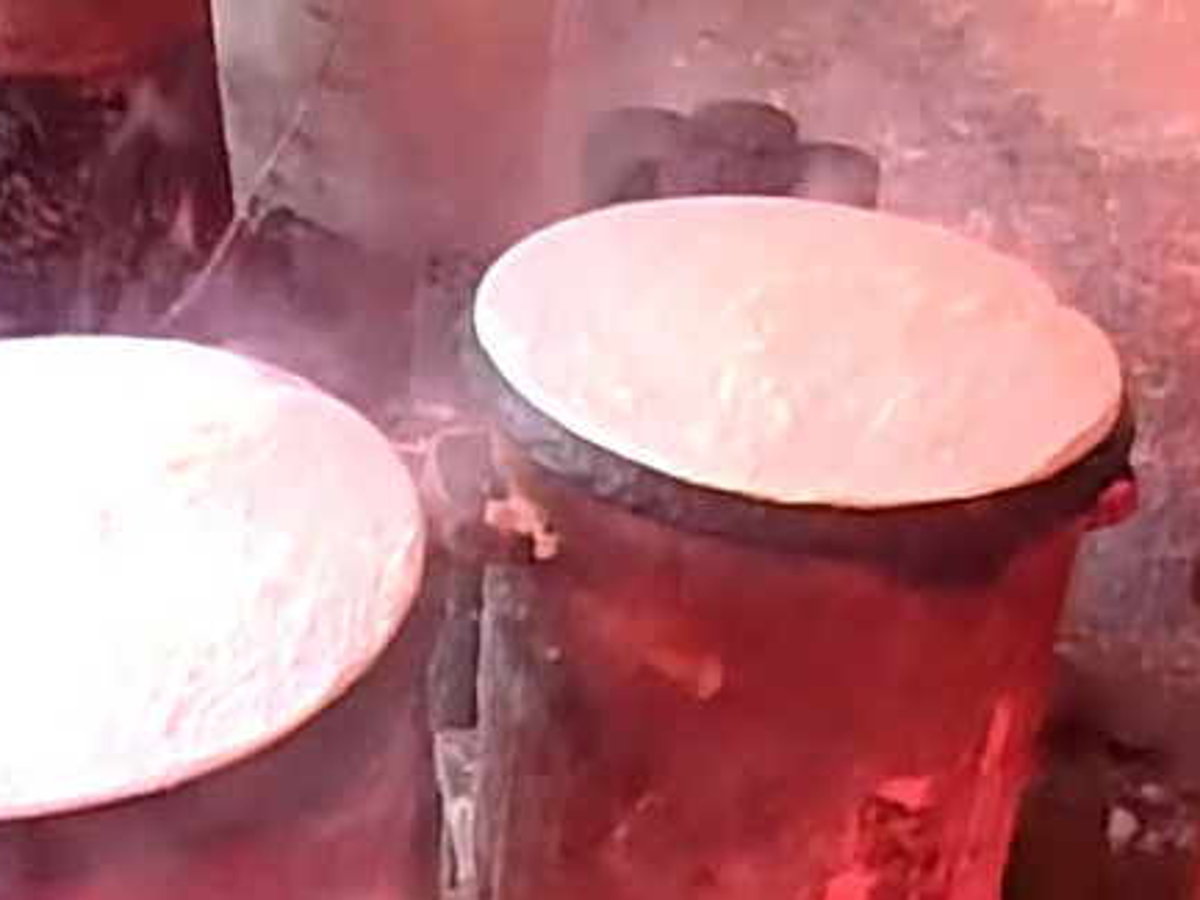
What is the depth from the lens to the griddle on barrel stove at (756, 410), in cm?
106.7
